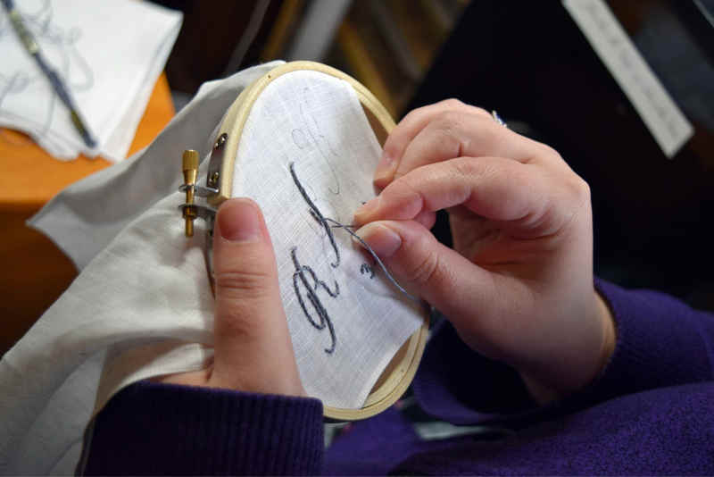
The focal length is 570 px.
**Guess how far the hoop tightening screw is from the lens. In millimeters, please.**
176 millimetres

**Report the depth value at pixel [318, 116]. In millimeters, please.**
217 millimetres

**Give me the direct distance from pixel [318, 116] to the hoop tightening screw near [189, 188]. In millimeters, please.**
63 millimetres

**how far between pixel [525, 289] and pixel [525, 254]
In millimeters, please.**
16 millimetres

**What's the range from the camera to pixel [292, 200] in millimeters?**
200 millimetres

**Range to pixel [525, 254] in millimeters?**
252 millimetres

